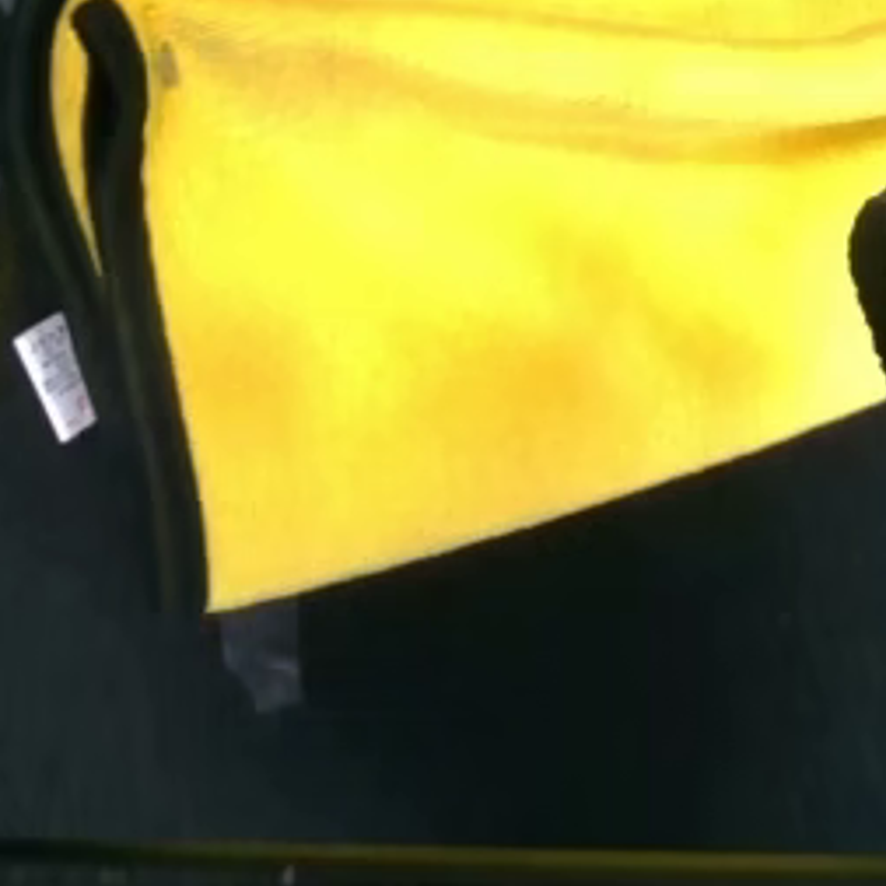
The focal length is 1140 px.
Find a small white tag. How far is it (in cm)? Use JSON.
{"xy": [43, 344], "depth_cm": 23.5}
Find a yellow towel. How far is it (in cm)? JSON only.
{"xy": [509, 96], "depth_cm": 22.1}
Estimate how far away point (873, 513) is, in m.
0.264
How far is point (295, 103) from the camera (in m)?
0.225
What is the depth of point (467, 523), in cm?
22.3
